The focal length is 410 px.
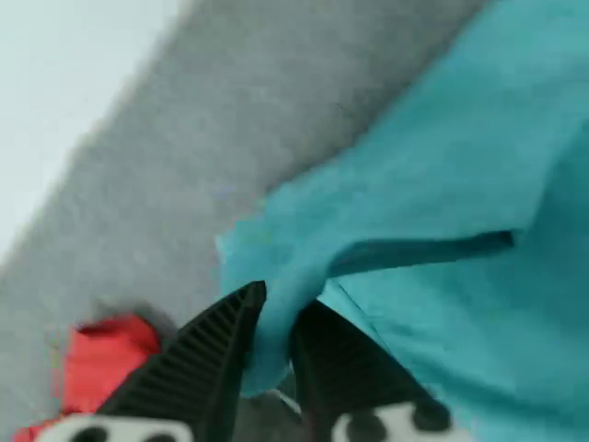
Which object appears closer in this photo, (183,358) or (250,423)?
(183,358)

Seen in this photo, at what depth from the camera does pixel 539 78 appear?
0.19 m

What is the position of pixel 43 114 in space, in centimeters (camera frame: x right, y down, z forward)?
(-18.2, -7.8, 30.4)

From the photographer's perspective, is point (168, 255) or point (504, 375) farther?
point (168, 255)

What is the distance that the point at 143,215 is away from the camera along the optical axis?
311 mm

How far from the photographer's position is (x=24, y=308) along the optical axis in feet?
1.19

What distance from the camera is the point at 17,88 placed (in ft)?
0.92

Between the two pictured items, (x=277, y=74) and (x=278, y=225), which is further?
(x=277, y=74)

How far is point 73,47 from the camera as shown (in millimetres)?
283

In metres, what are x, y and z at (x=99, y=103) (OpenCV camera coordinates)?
(-0.149, -0.091, 0.322)

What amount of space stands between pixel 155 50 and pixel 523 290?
11.50 inches

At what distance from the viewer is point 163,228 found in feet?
0.99

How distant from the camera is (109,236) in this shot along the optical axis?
0.32 meters

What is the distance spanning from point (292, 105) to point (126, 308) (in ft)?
0.63

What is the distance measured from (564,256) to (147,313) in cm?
26.0

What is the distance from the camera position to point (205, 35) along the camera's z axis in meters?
0.30

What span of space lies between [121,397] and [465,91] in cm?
19.5

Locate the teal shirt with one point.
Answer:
(442, 184)
